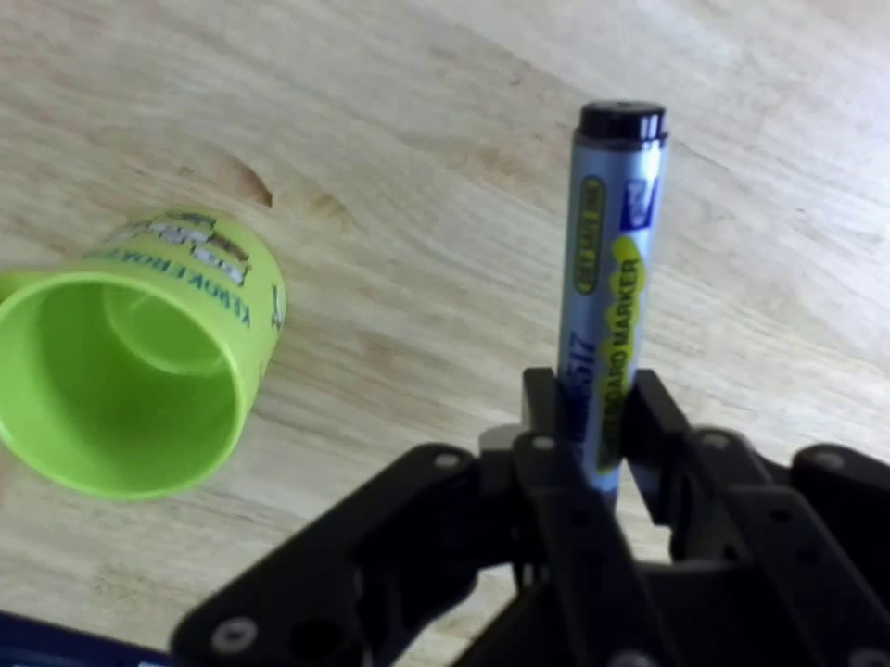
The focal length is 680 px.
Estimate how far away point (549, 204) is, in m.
0.311
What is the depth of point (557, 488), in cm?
10.7
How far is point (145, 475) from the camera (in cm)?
24.9
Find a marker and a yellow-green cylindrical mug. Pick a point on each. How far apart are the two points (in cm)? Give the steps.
Marker: at (618, 146), depth ≈ 12.8 cm
Yellow-green cylindrical mug: at (120, 348), depth ≈ 30.2 cm
Gap in the image plane ≈ 18.8 cm
Depth gap = 30.2 − 12.8 = 17.4 cm
Distance = √(gap in the image plane² + depth gap²) = √(18.8² + 17.4²) = 25.6 cm
